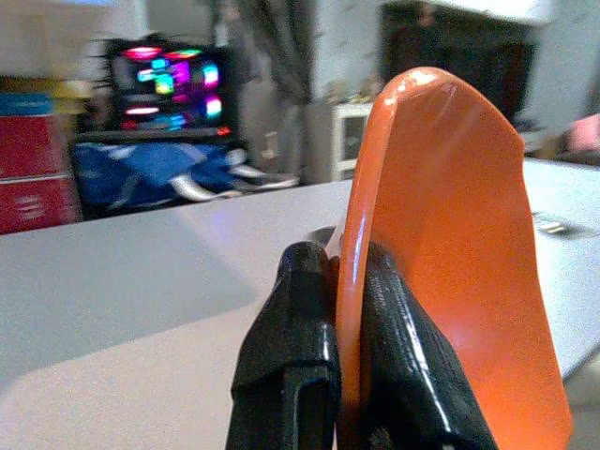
| point column 23, row 392 depth value (centimeters) | 29.8 |
| point column 381, row 322 depth value (centimeters) | 6.3 |
| point column 130, row 176 depth value (centimeters) | 82.8 |
| point column 119, row 156 depth value (centimeters) | 81.6 |
| point column 194, row 151 depth value (centimeters) | 92.9 |
| point column 370, row 188 depth value (centimeters) | 7.3 |
| estimated depth of point column 77, row 345 (centimeters) | 35.4 |
| spatial distance point column 119, row 156 to point column 194, row 151 (centimeters) | 17.5 |
